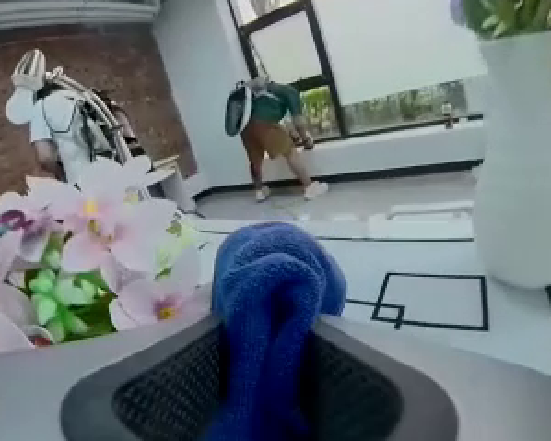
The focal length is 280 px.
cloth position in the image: [268, 366]
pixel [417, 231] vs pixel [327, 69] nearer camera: Pixel [417, 231]
